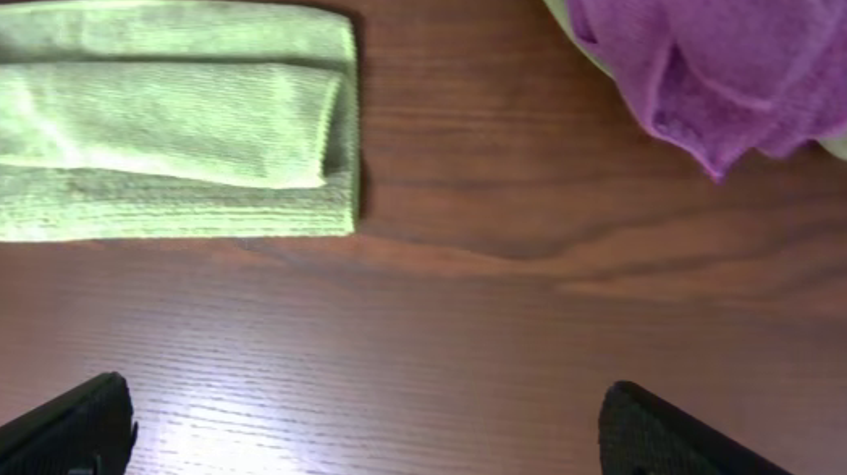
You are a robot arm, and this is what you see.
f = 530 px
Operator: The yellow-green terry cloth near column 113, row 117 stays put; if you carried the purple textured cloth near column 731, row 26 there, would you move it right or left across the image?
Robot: left
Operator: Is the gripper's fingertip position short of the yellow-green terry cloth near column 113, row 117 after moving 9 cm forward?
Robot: yes
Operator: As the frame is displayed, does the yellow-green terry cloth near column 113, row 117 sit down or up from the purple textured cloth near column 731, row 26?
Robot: down
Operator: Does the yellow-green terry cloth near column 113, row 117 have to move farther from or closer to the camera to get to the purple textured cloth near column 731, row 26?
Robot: closer
